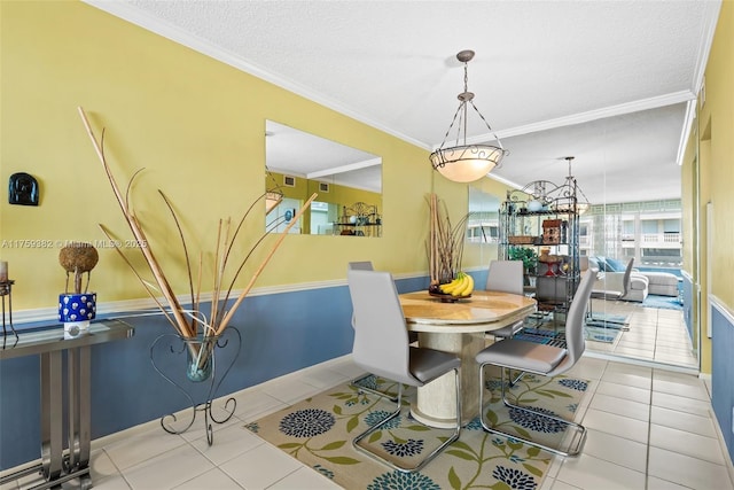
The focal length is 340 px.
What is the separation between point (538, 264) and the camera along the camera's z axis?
4.23 metres

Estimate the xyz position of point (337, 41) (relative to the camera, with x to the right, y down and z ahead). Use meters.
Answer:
(-0.20, -1.37, 2.32)

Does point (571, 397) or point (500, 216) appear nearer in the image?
point (571, 397)

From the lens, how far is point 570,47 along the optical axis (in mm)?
2328

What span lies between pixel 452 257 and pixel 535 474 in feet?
10.8

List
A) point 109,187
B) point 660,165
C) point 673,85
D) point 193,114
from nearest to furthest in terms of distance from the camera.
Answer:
1. point 109,187
2. point 193,114
3. point 673,85
4. point 660,165

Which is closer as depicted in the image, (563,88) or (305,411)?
(305,411)

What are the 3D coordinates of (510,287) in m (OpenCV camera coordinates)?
(1.30, 0.38, 3.10)

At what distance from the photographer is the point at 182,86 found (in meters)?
2.25

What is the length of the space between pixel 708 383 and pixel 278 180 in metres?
3.80

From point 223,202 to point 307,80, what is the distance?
1258mm

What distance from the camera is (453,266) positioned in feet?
15.8

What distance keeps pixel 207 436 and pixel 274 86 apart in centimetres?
252

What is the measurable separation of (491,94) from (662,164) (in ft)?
6.56

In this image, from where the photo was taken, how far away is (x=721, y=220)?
191cm

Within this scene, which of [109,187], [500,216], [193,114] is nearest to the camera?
[109,187]

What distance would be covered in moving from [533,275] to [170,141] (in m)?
4.03

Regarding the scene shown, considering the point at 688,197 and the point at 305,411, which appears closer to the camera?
the point at 305,411

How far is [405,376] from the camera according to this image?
67.9 inches

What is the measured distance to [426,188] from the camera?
15.1ft

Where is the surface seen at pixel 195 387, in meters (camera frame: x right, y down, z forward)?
(-1.15, 0.95, 2.29)

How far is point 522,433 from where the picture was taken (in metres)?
2.03

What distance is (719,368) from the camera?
79.9 inches
